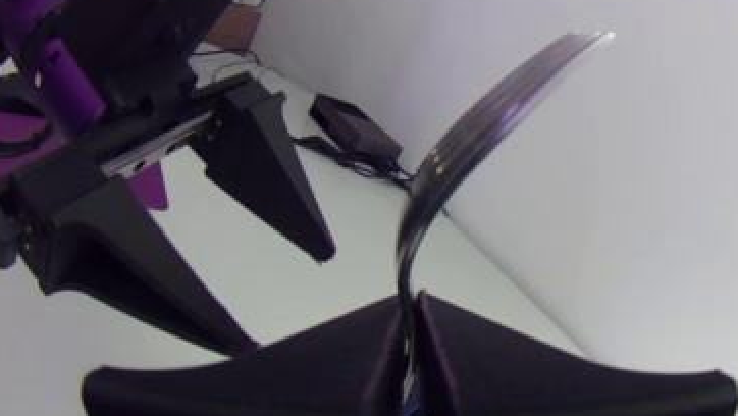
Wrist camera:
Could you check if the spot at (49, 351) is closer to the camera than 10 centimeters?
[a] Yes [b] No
b
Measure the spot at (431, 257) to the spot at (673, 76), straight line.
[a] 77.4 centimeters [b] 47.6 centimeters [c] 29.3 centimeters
b
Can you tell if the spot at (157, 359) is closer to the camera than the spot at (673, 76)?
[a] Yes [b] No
a
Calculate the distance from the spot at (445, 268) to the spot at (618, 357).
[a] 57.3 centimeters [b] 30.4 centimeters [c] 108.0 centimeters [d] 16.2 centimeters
b
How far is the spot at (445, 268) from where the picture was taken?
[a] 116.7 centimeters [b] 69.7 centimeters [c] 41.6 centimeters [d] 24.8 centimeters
b
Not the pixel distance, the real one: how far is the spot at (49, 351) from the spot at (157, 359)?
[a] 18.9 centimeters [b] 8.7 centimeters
b
